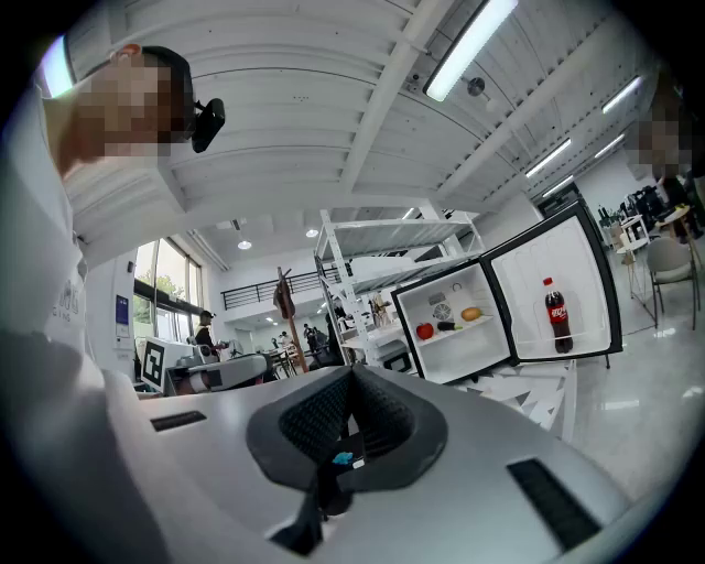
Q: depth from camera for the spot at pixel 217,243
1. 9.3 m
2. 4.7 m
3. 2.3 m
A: 2.
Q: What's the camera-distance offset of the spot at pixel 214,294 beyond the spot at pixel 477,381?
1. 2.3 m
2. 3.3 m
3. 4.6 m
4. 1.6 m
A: 3.
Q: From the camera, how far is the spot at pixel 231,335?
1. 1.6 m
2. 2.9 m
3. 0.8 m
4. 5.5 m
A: 4.
